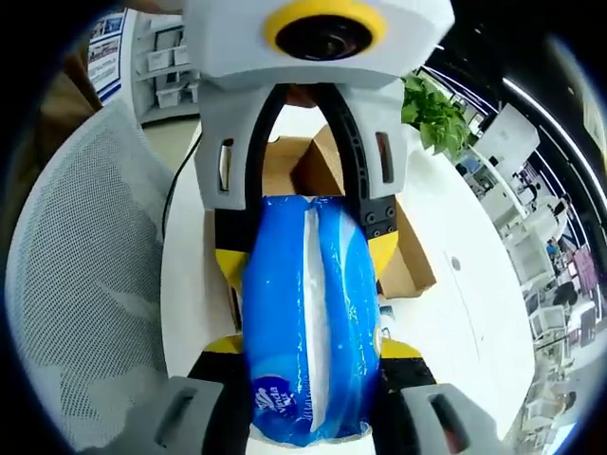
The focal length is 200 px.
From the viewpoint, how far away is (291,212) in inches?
4.02

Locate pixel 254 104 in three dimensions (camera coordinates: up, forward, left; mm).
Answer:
(59, 67, 24)

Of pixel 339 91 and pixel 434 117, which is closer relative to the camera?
pixel 339 91

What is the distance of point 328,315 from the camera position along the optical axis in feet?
0.253

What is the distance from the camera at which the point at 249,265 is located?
0.091 meters

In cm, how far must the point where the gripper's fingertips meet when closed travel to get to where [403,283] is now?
21.4

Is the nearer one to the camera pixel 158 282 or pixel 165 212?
pixel 158 282

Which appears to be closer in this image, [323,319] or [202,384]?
[202,384]

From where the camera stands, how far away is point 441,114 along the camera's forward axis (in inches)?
16.39

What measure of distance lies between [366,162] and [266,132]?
49 millimetres

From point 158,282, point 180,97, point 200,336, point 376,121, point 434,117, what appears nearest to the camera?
point 376,121

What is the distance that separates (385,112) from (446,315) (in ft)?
1.312

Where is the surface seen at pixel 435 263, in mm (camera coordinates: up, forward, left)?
(-41, 385, -275)

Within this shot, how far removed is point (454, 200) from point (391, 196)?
0.722 metres

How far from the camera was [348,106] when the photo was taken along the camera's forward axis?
0.072 metres

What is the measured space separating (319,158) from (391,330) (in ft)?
0.919

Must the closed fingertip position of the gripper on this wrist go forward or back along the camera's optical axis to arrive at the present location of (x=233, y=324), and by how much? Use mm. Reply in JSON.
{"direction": "forward", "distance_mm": 93}

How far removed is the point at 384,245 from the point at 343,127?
0.066 m

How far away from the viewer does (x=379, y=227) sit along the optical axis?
102 mm

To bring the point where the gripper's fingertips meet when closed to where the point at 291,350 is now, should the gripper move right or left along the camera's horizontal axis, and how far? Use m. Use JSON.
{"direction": "left", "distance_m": 0.019}

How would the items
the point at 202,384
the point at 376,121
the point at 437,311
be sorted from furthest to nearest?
the point at 437,311 > the point at 376,121 > the point at 202,384

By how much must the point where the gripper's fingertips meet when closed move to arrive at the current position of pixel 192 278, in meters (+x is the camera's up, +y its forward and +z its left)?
(0.010, 0.104, 0.173)

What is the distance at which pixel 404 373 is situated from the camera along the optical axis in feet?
0.208

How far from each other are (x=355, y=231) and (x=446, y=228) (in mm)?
515

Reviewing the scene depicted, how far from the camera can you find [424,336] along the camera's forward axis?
284mm

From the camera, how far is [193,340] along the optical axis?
0.192 meters

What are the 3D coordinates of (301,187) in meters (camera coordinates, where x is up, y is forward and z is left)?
(0.109, 0.370, 0.021)
